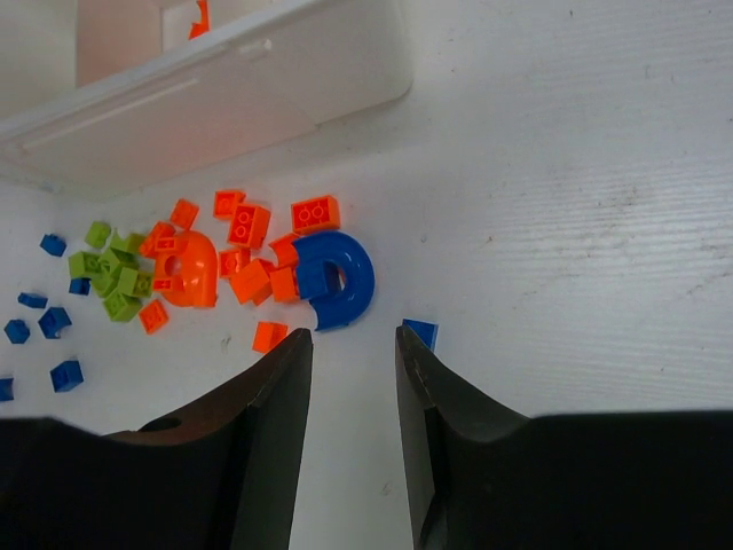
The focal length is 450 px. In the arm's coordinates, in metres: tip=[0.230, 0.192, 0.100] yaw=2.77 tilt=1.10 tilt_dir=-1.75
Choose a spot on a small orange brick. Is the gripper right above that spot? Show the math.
Small orange brick: pixel (270, 332)
Spot straight below the gripper: (418, 346)
Error right in the image ≈ -0.075 m
Error up in the image ≈ 0.008 m
Image right, in the arm's axes = (cos(yaw), sin(yaw)) = (cos(2.77), sin(2.77)) = (-0.932, 0.363)
Image up, in the arm's axes = (-sin(yaw), cos(yaw)) = (-0.363, -0.932)
Move = error right × image right + error up × image up = -0.075 × (-0.932, 0.363) + 0.008 × (-0.363, -0.932) = (0.067, -0.035) m
New position = tip + move = (0.230, 0.192) + (0.067, -0.035) = (0.297, 0.157) m
Distance to move = √(0.067² + (-0.035)²) = 0.076 m
Lined up (within 0.02 m)? 0.076 ≥ 0.02, so no
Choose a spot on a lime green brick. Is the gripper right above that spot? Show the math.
Lime green brick: pixel (120, 306)
Spot straight below the gripper: (418, 346)
Error right in the image ≈ -0.186 m
Error up in the image ≈ 0.028 m
Image right, in the arm's axes = (cos(yaw), sin(yaw)) = (cos(2.77), sin(2.77)) = (-0.932, 0.363)
Image up, in the arm's axes = (-sin(yaw), cos(yaw)) = (-0.363, -0.932)
Move = error right × image right + error up × image up = -0.186 × (-0.932, 0.363) + 0.028 × (-0.363, -0.932) = (0.163, -0.094) m
New position = tip + move = (0.230, 0.192) + (0.163, -0.094) = (0.393, 0.098) m
Distance to move = √(0.163² + (-0.094)²) = 0.188 m
Lined up (within 0.02 m)? 0.188 ≥ 0.02, so no
